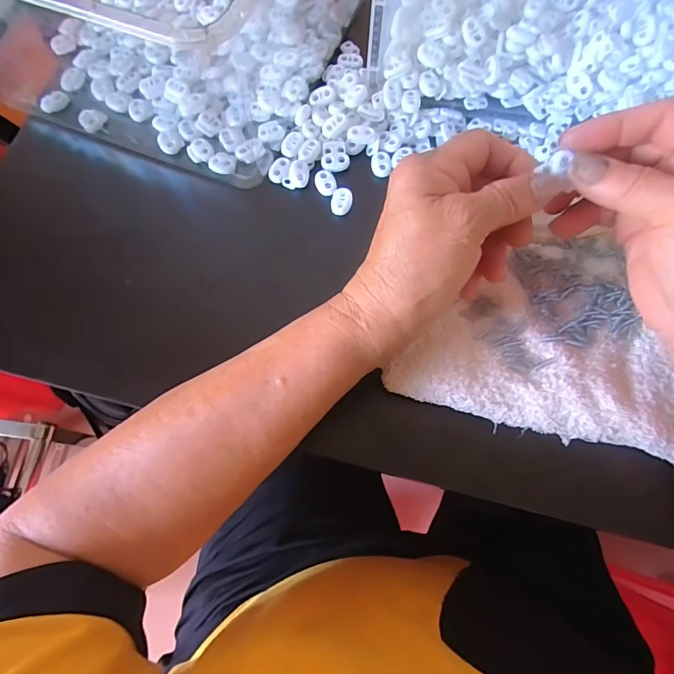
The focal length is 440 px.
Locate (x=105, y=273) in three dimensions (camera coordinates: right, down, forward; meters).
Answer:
(-0.188, -0.051, 0.355)

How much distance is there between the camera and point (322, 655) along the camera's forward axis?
218mm

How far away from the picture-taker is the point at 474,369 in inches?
10.83

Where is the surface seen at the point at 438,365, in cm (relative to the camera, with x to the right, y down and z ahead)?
(6.4, 1.8, 27.4)

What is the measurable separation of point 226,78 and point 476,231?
285 millimetres

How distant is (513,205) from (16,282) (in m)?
0.354

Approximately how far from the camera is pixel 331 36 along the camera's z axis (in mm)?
383

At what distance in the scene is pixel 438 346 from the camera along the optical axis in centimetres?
27.8

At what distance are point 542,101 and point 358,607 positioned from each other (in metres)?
0.390

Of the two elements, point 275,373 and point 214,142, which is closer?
point 275,373

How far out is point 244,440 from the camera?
0.750 feet

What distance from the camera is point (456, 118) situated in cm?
35.4

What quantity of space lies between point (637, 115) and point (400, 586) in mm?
309

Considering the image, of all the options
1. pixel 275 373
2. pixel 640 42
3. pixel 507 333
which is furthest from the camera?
pixel 640 42

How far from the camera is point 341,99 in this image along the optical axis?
35.9 centimetres

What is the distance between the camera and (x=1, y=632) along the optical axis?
0.176 m

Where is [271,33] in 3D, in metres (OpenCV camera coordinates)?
(-0.056, -0.262, 0.376)

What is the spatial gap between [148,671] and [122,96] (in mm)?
410

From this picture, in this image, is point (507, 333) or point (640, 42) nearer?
point (507, 333)

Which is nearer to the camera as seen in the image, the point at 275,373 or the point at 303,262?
the point at 275,373

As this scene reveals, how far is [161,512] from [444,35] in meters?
0.386

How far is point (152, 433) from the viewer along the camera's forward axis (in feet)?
0.756

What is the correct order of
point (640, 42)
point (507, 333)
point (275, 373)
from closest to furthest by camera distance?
point (275, 373) → point (507, 333) → point (640, 42)
